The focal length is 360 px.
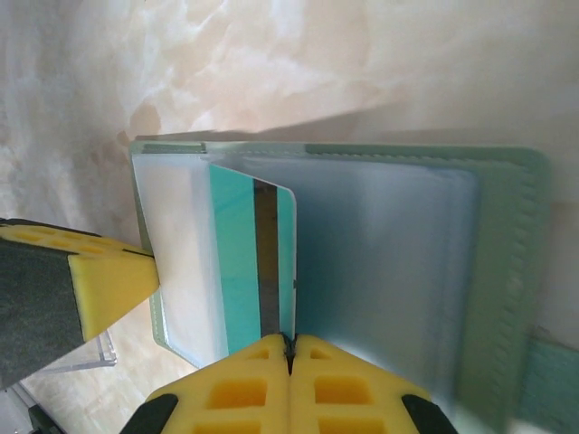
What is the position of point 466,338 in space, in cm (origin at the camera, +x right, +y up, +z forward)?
(4.2, -2.8, 8.4)

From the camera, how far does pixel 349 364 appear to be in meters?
0.074

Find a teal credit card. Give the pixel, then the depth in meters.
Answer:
(237,262), 0.122 meters

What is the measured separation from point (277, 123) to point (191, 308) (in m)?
0.091

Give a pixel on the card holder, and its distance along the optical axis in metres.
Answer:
[515, 272], 0.076 metres

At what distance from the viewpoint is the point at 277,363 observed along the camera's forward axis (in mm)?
74

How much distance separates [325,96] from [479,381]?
0.081m

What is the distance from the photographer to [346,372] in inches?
2.80

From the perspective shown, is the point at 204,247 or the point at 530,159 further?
the point at 204,247

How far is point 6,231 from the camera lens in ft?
0.467

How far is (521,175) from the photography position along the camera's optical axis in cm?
7.1

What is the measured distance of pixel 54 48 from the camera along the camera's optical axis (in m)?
0.198

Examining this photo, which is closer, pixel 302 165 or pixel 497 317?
pixel 497 317

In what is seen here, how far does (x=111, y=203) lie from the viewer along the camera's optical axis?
19.4 cm

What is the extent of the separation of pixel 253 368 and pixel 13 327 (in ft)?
0.354

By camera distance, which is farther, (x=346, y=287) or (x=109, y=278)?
(x=109, y=278)

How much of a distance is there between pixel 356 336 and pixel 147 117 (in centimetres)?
12.4

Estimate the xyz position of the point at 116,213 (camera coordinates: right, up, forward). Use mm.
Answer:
(-94, 4, 193)

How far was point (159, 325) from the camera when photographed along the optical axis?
182mm
